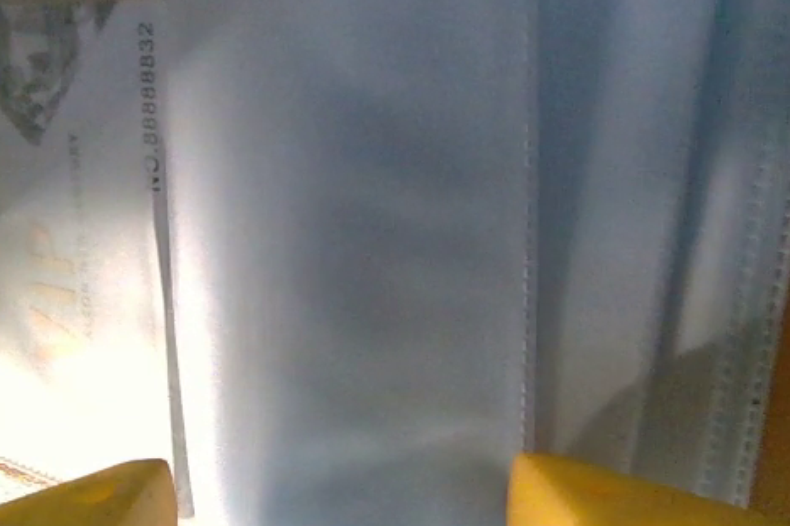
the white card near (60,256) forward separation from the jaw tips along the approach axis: 1.5 inches.
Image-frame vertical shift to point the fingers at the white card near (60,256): Up.
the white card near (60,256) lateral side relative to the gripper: Left.
